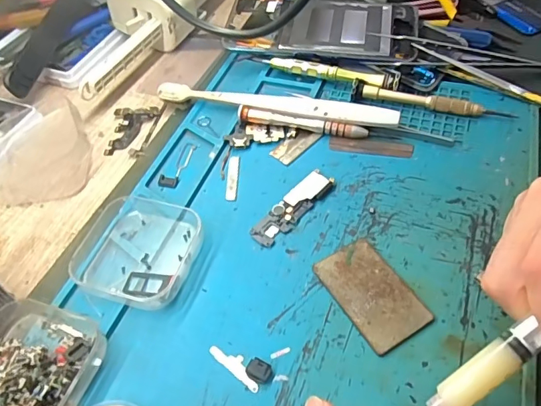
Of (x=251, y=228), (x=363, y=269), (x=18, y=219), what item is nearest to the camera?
(x=363, y=269)

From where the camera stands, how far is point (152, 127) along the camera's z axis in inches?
14.01

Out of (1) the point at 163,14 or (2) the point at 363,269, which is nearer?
(2) the point at 363,269

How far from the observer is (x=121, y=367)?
0.24 meters

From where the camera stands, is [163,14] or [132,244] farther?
[163,14]

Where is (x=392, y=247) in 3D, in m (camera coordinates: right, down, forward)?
(0.071, 0.026, 0.267)

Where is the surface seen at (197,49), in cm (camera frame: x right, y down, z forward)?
(-6.7, -14.1, 41.8)

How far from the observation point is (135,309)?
253 millimetres

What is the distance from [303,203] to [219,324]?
91 mm

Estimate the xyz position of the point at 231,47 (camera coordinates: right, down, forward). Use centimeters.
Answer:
(-3.2, -12.8, 37.4)

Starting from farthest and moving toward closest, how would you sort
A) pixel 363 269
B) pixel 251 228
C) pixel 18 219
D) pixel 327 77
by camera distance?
1. pixel 327 77
2. pixel 18 219
3. pixel 251 228
4. pixel 363 269

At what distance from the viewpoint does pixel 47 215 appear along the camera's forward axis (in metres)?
0.31

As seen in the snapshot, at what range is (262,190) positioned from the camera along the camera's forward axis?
0.995ft

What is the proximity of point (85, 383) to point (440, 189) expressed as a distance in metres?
0.23

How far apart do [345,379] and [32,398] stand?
145 mm

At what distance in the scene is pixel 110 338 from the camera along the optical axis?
0.24 m

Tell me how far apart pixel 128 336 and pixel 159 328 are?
0.054 ft

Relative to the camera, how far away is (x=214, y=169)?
31.7 cm

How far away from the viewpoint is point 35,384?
0.712 feet

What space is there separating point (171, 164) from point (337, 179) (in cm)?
11.6

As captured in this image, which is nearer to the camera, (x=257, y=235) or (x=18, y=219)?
(x=257, y=235)

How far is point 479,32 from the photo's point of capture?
0.38m

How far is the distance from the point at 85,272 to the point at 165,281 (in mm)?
48
